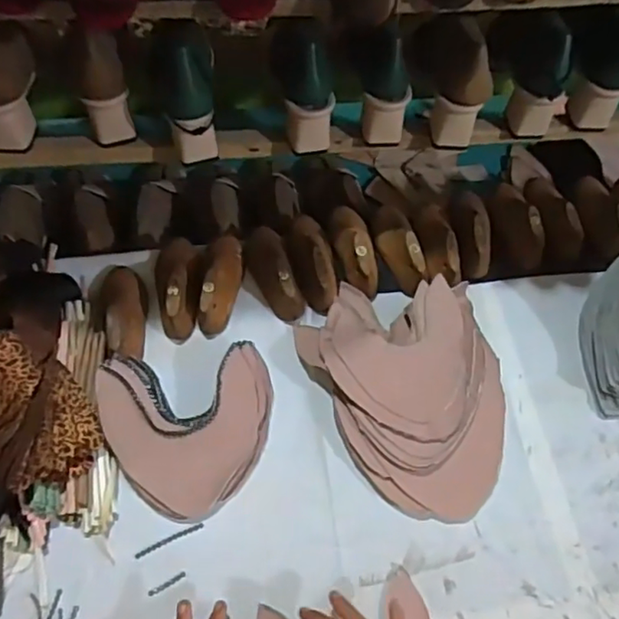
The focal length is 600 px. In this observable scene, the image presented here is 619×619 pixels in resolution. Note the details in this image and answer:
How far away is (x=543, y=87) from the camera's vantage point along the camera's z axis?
70.3cm

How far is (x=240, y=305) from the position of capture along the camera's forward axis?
2.410 ft

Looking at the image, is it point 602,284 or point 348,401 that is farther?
point 602,284

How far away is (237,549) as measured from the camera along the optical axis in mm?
597

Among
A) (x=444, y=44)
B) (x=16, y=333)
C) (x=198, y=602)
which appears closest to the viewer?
(x=198, y=602)

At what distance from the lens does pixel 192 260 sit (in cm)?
74.1

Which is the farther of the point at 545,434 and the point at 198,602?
the point at 545,434

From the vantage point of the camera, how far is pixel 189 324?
70.5 cm

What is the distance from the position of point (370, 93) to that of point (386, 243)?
182 millimetres

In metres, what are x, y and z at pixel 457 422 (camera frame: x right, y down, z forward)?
(0.156, 0.119, 0.628)

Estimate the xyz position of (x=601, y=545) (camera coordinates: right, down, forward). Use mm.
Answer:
(301, 244, 614)

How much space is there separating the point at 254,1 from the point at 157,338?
384 mm

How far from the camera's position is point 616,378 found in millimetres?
656

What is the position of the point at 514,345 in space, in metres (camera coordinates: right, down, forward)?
(0.246, 0.044, 0.716)

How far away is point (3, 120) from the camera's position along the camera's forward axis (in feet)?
2.15

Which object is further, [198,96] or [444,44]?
[444,44]

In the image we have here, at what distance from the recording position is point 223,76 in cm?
107.8

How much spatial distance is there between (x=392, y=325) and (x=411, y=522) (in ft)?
0.73

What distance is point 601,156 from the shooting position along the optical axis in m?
1.02

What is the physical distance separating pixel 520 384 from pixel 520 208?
0.23 metres

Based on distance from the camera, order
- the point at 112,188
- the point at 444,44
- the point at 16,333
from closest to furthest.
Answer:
the point at 16,333 < the point at 444,44 < the point at 112,188

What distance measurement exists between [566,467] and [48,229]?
31.87 inches

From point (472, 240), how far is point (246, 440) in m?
0.36
